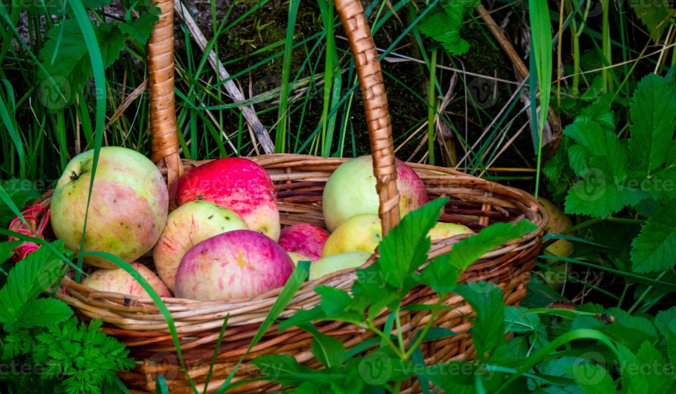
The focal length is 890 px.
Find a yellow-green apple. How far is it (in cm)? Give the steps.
Location: (111, 204)
Edge pixels: (51, 226), (165, 184)
Span in the image = √((165 − 51)² + (226 − 184)²) = 121 px
Real span ≈ 8.0 cm
Depth = focal length × real span / span in the image = 890 × 8.0 / 121 = 58.8 cm
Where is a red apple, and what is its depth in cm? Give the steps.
Location: (232, 266)
Edge pixels: (176, 277), (290, 257)
Span in the image = √((290 − 176)² + (277 − 257)²) = 116 px
Real span ≈ 7.2 cm
Depth = focal length × real span / span in the image = 890 × 7.2 / 116 = 55.2 cm
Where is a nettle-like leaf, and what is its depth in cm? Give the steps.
Location: (409, 242)
Edge pixels: (386, 280), (437, 198)
Span in the image = √((437 − 386)² + (280 − 198)²) = 97 px
Real span ≈ 4.9 cm
Depth = focal length × real span / span in the image = 890 × 4.9 / 97 = 45.0 cm
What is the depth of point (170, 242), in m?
0.627
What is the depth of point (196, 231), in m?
0.623
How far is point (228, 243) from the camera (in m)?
0.560
